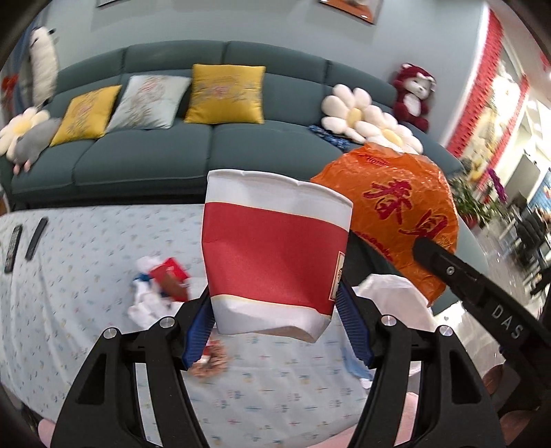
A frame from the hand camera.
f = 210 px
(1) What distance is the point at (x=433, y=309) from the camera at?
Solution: Approximately 0.543 m
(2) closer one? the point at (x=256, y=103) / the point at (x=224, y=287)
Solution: The point at (x=224, y=287)
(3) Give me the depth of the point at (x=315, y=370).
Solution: Approximately 0.308 m
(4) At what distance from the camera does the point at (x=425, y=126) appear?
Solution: Approximately 1.386 m
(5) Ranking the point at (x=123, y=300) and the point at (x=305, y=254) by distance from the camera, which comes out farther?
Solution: The point at (x=123, y=300)
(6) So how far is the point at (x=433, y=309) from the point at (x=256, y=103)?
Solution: Approximately 1.279 m
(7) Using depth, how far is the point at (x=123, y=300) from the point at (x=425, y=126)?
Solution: Approximately 2.181 m
